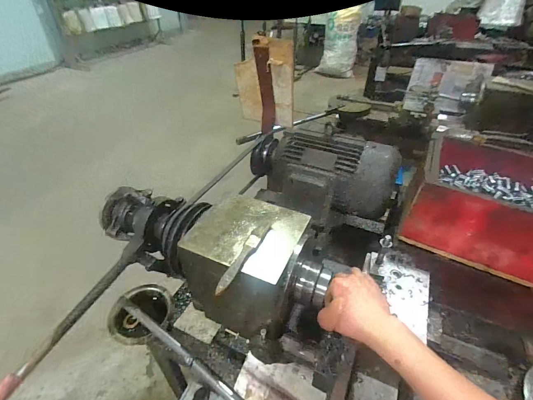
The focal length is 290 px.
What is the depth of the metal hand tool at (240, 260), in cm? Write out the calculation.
Edge pixels: (265, 223), (217, 296)
True span across the view ≈ 13.1 cm
Span in the image = √((265 - 217)² + (296 - 223)²) = 87 px
Distance from the camera = focal length · true span / span in the image = 290 · 13.1 / 87 = 43.7 cm
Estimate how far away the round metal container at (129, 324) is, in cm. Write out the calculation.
Edge pixels: (108, 315), (172, 315)
True span across the view ≈ 14.0 cm
Span in the image = 172 - 108 = 64 px
Distance from the camera = focal length · true span / span in the image = 290 · 14.0 / 64 = 63.4 cm
